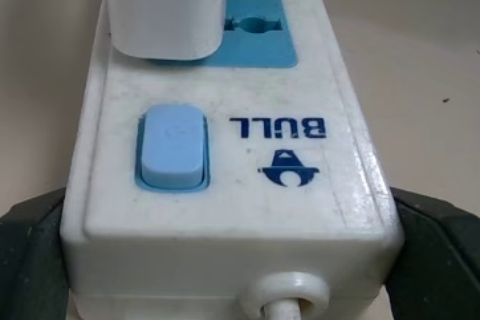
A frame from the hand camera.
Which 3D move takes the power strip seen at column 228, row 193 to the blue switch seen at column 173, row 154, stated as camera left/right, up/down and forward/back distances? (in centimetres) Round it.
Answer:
left: 1, up: 1, forward: 0
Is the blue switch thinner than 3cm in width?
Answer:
Yes.
